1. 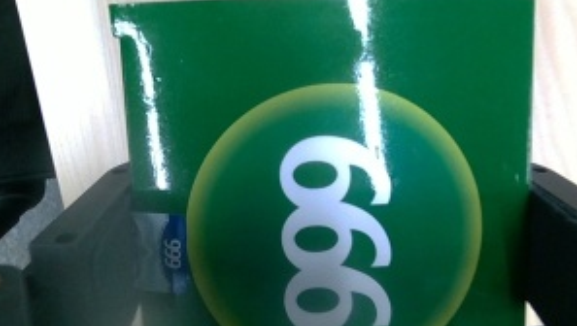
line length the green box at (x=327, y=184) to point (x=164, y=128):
3 centimetres
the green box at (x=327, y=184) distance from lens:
8 centimetres
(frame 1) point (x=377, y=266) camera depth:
8 centimetres
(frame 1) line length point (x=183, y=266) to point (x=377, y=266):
4 centimetres
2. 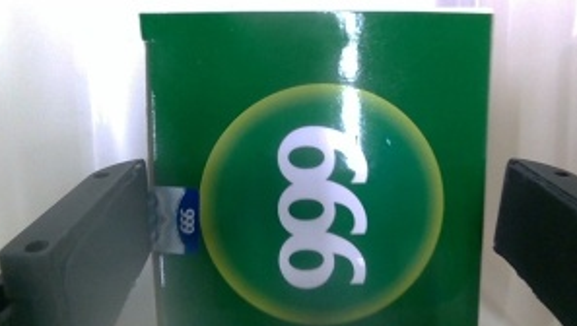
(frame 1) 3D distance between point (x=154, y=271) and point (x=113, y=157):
23 centimetres
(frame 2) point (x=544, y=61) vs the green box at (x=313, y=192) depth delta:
10 centimetres
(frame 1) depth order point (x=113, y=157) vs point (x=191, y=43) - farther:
Point (x=113, y=157)
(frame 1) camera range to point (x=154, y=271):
8 centimetres
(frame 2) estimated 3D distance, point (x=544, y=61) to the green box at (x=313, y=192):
15 centimetres
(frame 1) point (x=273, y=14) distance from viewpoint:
7 centimetres
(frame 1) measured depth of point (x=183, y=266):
8 centimetres
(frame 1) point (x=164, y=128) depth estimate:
8 centimetres
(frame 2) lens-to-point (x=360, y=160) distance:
8 centimetres
